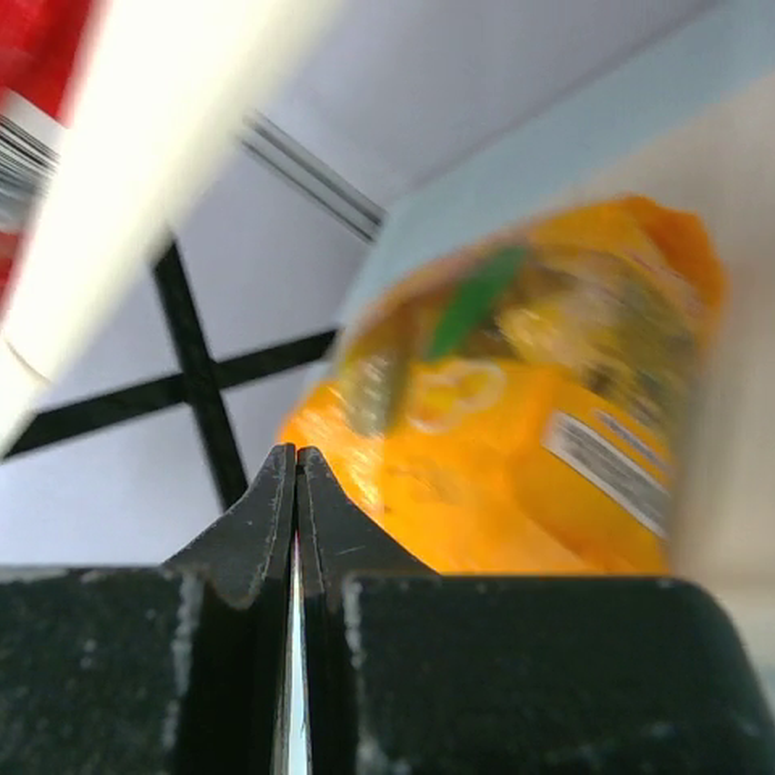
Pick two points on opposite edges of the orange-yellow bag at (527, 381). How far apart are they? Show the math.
Physical size ≈ 12.7 cm
Opposite edges: (341, 343), (686, 415)
Size in pixels = √((686 - 341)² + (415 - 343)²) = 352 px
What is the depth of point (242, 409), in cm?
58.8
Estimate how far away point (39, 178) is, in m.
0.13
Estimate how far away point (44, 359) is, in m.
0.17
